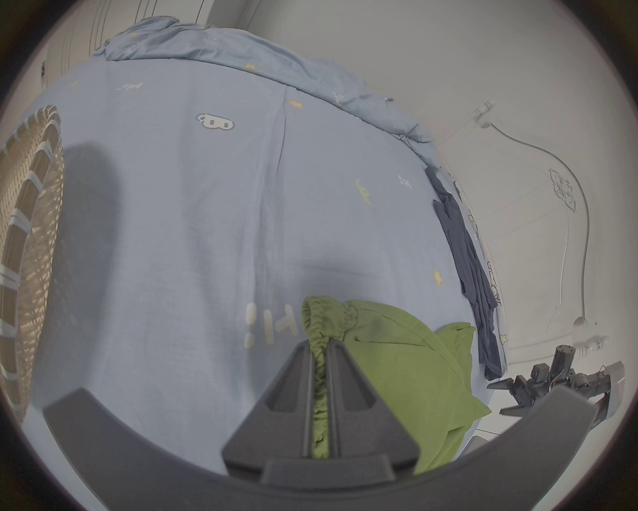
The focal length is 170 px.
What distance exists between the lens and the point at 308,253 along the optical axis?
0.17 meters

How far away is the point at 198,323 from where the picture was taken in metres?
0.10

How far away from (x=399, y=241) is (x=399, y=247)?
0.51 inches

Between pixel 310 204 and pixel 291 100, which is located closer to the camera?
pixel 310 204

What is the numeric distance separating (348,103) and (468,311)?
2.137 feet

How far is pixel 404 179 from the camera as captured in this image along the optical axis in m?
0.39

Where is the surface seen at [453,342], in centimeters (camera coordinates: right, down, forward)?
(21.8, 14.2, 21.7)

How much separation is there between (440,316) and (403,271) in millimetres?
127

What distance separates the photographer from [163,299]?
0.09m

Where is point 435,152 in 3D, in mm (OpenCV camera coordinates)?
(522, -461, 613)

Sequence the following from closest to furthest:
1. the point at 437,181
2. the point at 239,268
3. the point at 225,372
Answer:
1. the point at 225,372
2. the point at 239,268
3. the point at 437,181

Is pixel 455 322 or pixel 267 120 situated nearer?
pixel 267 120

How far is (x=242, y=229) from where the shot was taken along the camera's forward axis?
0.14 meters

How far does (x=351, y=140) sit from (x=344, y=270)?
11.73 inches

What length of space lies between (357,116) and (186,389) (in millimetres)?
643

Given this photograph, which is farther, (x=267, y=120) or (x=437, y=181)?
(x=437, y=181)

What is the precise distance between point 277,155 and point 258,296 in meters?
0.17

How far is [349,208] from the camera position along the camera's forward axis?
0.23 meters

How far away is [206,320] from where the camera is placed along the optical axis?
10.5 centimetres

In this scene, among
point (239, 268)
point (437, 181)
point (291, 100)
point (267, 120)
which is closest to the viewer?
point (239, 268)

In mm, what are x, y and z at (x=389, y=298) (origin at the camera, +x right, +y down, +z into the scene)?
(88, 55, 205)

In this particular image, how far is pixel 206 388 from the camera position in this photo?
8.6 cm

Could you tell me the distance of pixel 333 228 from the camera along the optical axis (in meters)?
0.20
